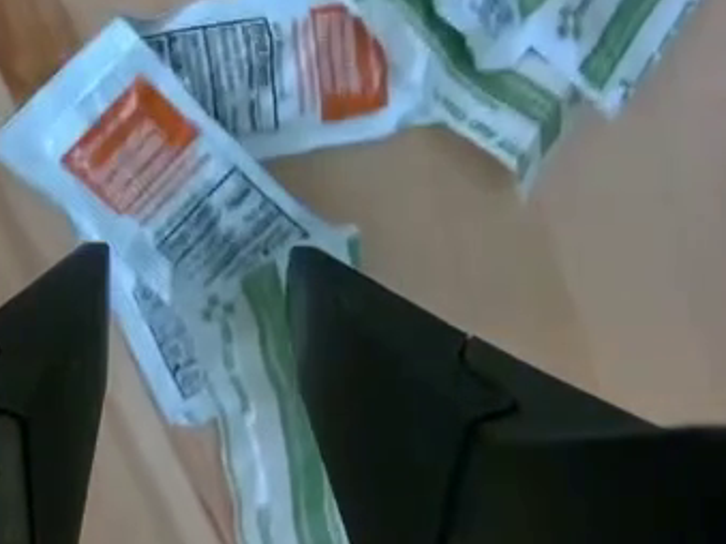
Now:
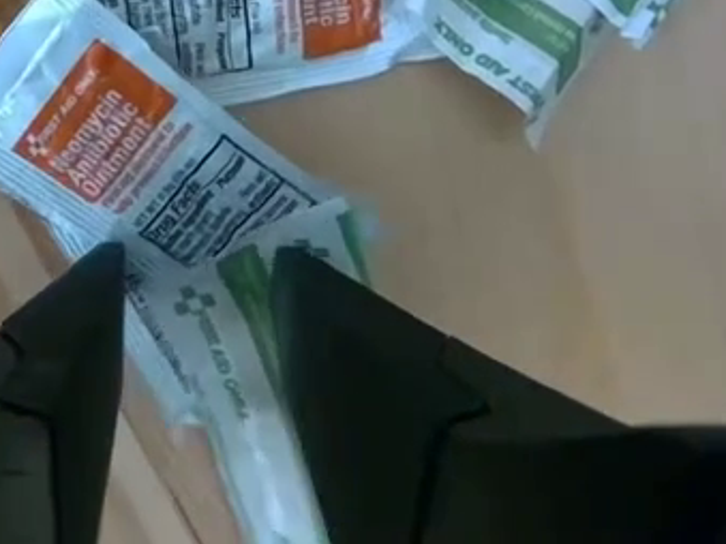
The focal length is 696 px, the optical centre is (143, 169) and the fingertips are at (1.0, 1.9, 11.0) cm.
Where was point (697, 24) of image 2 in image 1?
[665, 101]
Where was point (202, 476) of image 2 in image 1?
[211, 468]
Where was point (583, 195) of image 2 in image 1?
[569, 244]
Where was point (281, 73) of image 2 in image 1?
[303, 133]
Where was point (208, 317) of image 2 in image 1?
[227, 323]
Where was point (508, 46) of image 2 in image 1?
[496, 113]
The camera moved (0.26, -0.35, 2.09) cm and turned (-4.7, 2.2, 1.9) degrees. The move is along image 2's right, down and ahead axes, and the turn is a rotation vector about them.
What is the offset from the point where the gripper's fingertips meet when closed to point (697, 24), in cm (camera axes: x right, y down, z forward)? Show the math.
Match in image 1: (665, 101)
Lens distortion: small
Corrected for the turn = (665, 101) rotated by (4.7, -2.2, -1.9) degrees = (627, 29)
Disparity in x = 627 - 697 = -70 px
Pixels from centre = 627 - 143 = 484 px
Depth = (focal length * move right - pixels from centre * move ahead) / disparity = (696 * 0.26 - 484 * 2.09) / (-70) = (180.96 - 1011.56) / (-70) = -830.6 / (-70) = 11.9 cm
Right of the camera = (x - centre x) * depth / focal length = (697 - 143) * 11.9 / 696 = 9.5 cm
Down from the camera = (y - centre y) * depth / focal length = (24 - 169) * 11.9 / 696 = -2.5 cm
From the fingertips = (right, down, depth) - fingertips = (9.5, -2.5, 11.9) - (1.0, 1.9, 11.0) = (8.5, -4.4, 0.9) cm
If I closed now, would that point be between the fingertips? no
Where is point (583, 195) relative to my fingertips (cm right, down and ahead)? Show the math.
Match in image 1: (569, 244)
Lens distortion: small
Corrected for the turn = (569, 244) rotated by (4.7, -2.2, -1.9) degrees = (533, 172)
Disparity in x = 533 - 583 = -50 px
Pixels from centre = 533 - 143 = 390 px
Depth = (focal length * move right - pixels from centre * move ahead) / disparity = (696 * 0.26 - 390 * 2.09) / (-50) = (180.96 - 815.1) / (-50) = -634.14 / (-50) = 12.7 cm
Right of the camera = (x - centre x) * depth / focal length = (583 - 143) * 12.7 / 696 = 8.0 cm
Down from the camera = (y - centre y) * depth / focal length = (195 - 169) * 12.7 / 696 = 0.5 cm
From the fingertips = (right, down, depth) - fingertips = (8.0, 0.5, 12.7) - (1.0, 1.9, 11.0) = (7.0, -1.4, 1.7) cm
If I closed now, would that point be between the fingertips? no
